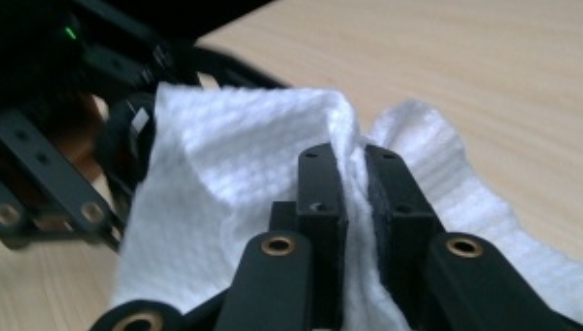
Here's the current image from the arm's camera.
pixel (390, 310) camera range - 8 centimetres.
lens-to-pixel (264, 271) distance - 6 centimetres.
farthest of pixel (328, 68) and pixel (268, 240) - Pixel (328, 68).
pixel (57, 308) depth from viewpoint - 25 centimetres.
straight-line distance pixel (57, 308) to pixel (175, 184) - 18 centimetres.
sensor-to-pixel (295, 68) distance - 40 centimetres.
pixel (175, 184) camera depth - 12 centimetres.
